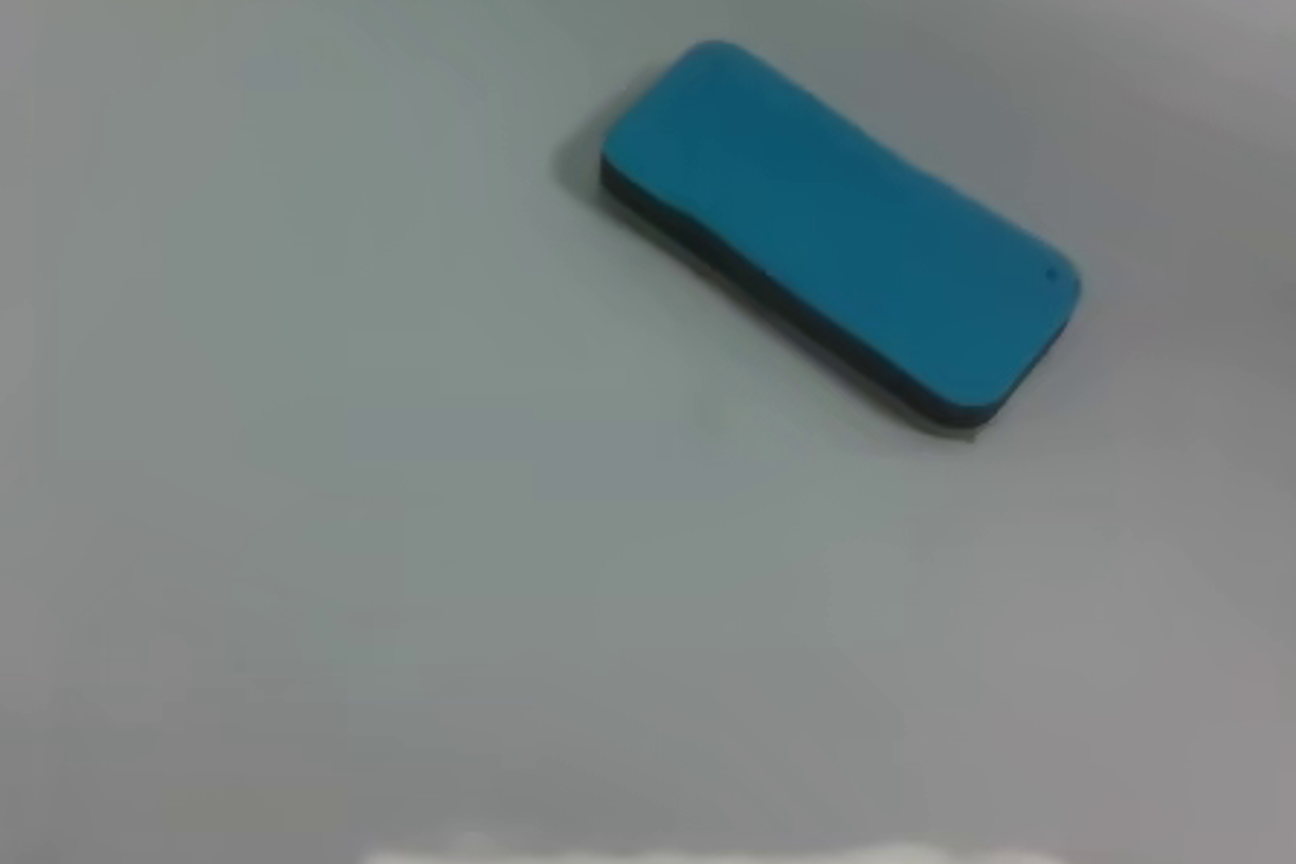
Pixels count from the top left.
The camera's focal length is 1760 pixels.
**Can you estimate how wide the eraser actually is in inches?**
1.8 inches

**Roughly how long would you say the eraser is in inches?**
About 4.2 inches.

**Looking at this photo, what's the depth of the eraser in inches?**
Estimated at 15.6 inches.

